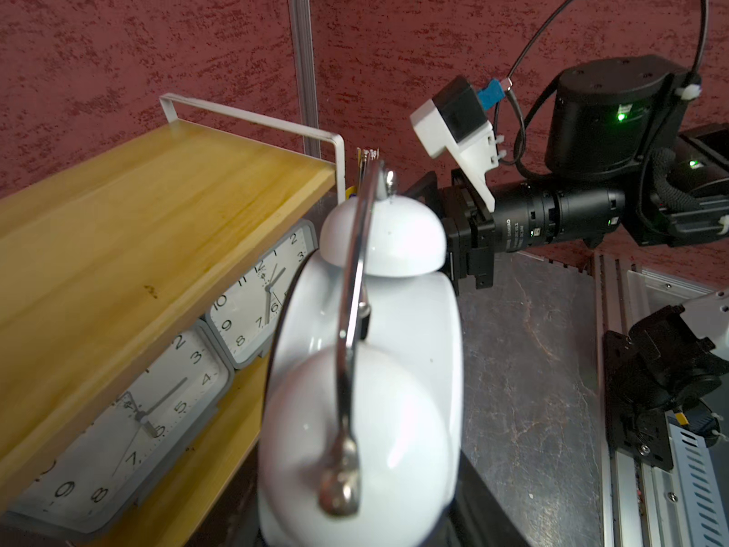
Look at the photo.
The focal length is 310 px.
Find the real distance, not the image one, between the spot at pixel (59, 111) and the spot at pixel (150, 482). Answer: ~41 cm
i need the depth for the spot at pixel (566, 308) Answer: ~60 cm
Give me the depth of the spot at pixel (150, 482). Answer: ~25 cm
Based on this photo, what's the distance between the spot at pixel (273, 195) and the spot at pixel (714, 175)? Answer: ~33 cm
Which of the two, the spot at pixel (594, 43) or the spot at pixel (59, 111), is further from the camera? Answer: the spot at pixel (594, 43)
